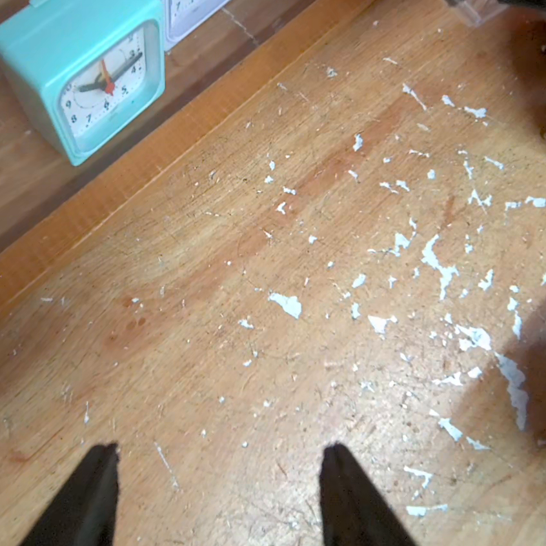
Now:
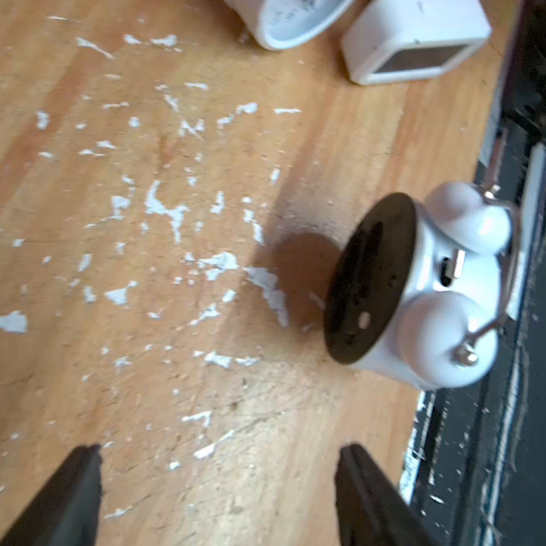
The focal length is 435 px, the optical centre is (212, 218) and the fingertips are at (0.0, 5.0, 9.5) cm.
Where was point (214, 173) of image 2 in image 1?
[490, 250]
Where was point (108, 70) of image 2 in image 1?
[420, 120]
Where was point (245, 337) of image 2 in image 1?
[480, 421]
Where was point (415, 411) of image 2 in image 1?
out of view
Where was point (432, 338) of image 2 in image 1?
out of view
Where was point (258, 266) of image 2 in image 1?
[509, 358]
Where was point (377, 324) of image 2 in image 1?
out of view
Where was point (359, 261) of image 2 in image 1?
out of view
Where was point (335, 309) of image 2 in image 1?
out of view
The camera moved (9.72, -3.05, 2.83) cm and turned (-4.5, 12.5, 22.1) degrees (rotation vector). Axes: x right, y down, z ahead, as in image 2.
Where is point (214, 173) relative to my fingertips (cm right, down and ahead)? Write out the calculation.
In image 1: (490, 250)
Lens distortion: small
Without the rotation = (490, 250) rotated by (4.5, -12.5, -22.1) degrees = (361, 135)
Parallax in x = 361 − 214 = 147 px
Pixels from centre = 361 − 212 = 149 px
Depth = (focal length × move right − pixels from centre × move ahead) ÷ parallax = (435 × 9.72 − 149 × 2.83) ÷ 147 = (4228.2 − 421.67) ÷ 147 = 3806.53 ÷ 147 = 25.9 cm
Right of the camera ≈ 0.1 cm
Down from the camera ≈ -2.5 cm
Offset = (right, down, depth) − fingertips = (0.1, -2.5, 25.9) − (0.0, 5.0, 9.5) = (0.1, -7.5, 16.4) cm
Between the fingers? no
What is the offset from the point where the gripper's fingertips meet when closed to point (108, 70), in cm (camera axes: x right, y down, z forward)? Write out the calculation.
In image 1: (420, 120)
Lens distortion: small
Without the rotation = (420, 120) rotated by (4.5, -12.5, -22.1) degrees = (264, 40)
Parallax in x = 264 − 108 = 156 px
Pixels from centre = 264 − 212 = 52 px
Depth = (focal length × move right − pixels from centre × move ahead) ÷ parallax = (435 × 9.72 − 52 × 2.83) ÷ 156 = (4228.2 − 147.16) ÷ 156 = 4081.04 ÷ 156 = 26.2 cm
Right of the camera ≈ -6.3 cm
Down from the camera ≈ -8.4 cm
Offset = (right, down, depth) − fingertips = (-6.3, -8.4, 26.2) − (0.0, 5.0, 9.5) = (-6.3, -13.4, 16.7) cm
Between the fingers? no
